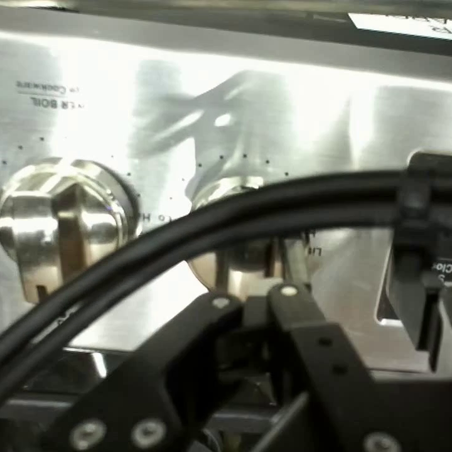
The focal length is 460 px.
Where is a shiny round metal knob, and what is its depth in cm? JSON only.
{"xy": [66, 208], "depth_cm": 16.4}
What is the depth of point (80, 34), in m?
0.168
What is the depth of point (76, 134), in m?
0.180
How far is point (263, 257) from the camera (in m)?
0.168
